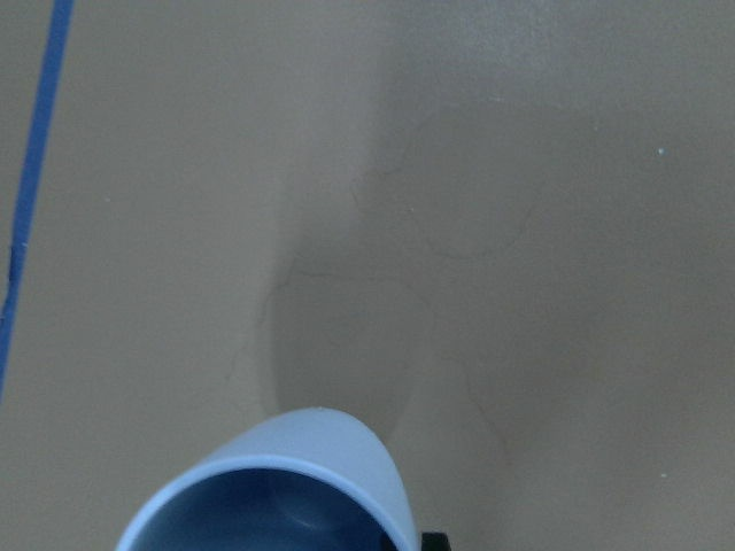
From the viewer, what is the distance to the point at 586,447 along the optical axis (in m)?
0.26

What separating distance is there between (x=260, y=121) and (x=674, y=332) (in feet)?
0.74

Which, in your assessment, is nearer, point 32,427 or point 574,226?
point 574,226

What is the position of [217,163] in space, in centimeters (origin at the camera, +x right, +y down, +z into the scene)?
(-7.8, -5.7, 27.5)

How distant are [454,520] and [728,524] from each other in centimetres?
12.9

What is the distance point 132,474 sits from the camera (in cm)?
29.2

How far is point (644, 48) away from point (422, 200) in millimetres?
123

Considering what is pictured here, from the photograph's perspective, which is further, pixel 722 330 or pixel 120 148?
pixel 120 148

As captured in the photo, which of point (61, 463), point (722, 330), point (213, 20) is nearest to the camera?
point (722, 330)

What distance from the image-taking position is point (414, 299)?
0.26m

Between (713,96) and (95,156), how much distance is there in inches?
12.11

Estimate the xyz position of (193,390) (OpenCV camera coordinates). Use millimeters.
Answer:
(-93, 63, 284)

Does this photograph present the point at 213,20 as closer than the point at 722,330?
No

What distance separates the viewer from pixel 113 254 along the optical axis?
28.6 cm

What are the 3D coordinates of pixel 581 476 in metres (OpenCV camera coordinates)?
(0.104, 0.099, 0.258)

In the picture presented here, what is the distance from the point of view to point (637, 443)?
0.830 ft

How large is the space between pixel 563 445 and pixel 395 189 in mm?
150

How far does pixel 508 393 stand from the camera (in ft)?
0.85

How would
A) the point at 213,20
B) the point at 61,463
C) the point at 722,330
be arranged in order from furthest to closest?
the point at 61,463, the point at 213,20, the point at 722,330

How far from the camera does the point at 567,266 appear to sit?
0.830 ft

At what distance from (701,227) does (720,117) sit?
5.1 centimetres

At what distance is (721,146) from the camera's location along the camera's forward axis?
241mm

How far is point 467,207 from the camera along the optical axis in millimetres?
258
